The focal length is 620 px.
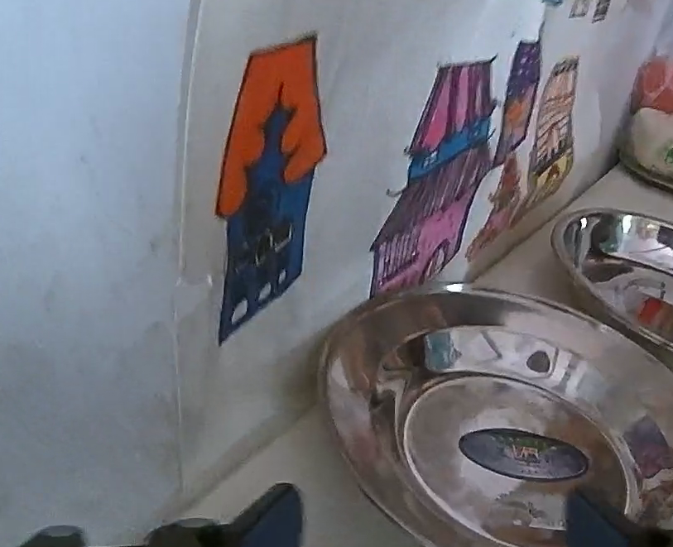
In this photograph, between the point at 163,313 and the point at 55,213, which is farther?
the point at 163,313

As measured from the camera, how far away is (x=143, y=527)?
6.55 inches

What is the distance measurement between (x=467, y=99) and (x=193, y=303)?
136mm

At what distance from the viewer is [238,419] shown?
192 millimetres

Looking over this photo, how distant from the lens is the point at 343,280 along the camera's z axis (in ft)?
0.709

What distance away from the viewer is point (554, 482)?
201 mm

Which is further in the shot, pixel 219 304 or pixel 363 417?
pixel 363 417

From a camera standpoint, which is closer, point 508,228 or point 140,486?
point 140,486

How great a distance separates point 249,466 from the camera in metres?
0.195

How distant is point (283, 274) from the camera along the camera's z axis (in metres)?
0.184

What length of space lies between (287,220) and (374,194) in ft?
0.144

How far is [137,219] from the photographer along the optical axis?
0.128m

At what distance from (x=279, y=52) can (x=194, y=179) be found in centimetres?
3.6

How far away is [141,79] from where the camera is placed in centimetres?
11.3

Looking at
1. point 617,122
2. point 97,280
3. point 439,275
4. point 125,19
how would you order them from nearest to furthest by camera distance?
1. point 125,19
2. point 97,280
3. point 439,275
4. point 617,122

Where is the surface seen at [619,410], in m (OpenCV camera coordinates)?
(0.112, 0.054, 0.224)

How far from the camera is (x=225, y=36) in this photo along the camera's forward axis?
126 mm

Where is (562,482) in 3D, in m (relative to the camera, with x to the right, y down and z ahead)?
(0.080, 0.074, 0.201)

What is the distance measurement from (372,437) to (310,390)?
38 mm

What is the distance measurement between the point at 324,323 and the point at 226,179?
0.277 feet

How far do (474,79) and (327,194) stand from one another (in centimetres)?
8.5

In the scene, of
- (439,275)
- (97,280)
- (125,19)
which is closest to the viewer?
(125,19)

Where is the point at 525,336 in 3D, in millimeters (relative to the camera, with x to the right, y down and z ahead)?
(78, 26, 247)
